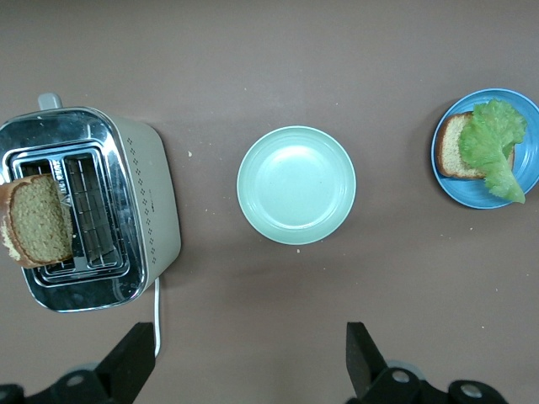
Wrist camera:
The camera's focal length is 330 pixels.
If the toaster slid a bit rightward in the camera's view, would the room between it and the gripper become smaller or larger?
1. smaller 2. larger
1

After turning this image 90 degrees to the left, is the toaster in the top or bottom half?
1. top 2. bottom
2

